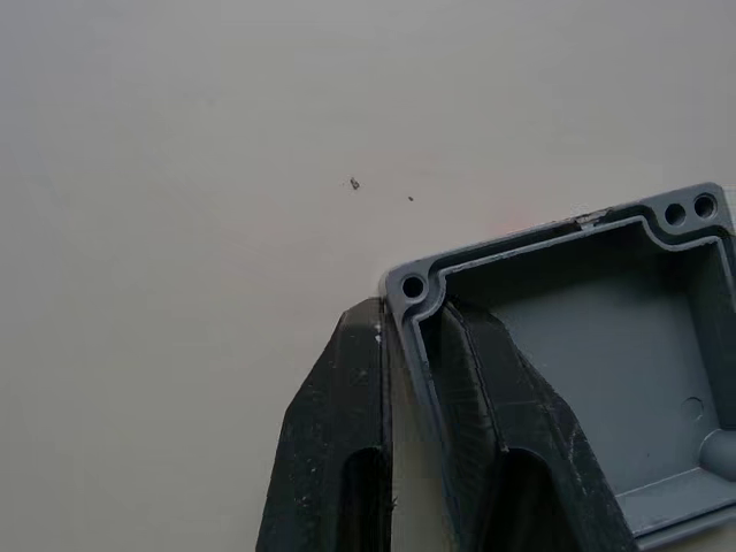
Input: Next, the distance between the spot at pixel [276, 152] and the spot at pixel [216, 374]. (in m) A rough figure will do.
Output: 0.05
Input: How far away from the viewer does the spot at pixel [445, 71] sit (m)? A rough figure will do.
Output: 0.11
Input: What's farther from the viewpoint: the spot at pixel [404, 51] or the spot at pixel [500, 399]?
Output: spot at pixel [404, 51]
